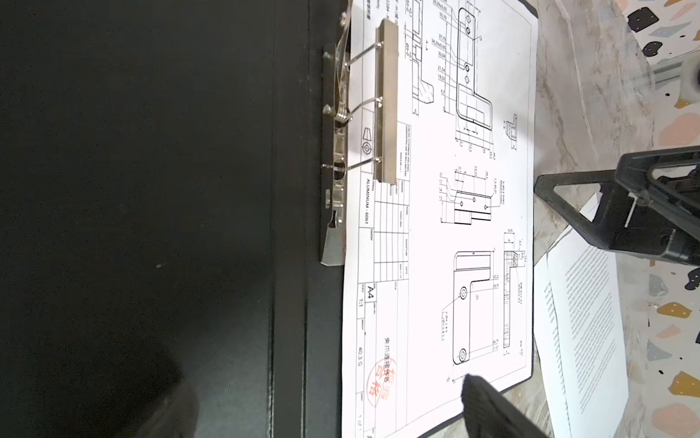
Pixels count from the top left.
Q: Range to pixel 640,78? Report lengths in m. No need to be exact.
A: 0.54 m
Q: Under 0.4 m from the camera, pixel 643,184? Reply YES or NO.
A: YES
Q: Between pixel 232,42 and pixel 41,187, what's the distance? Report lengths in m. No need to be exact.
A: 0.07 m
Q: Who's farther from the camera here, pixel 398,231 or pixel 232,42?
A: pixel 398,231
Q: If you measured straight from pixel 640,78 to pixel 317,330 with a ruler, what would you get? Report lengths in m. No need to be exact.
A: 0.69 m
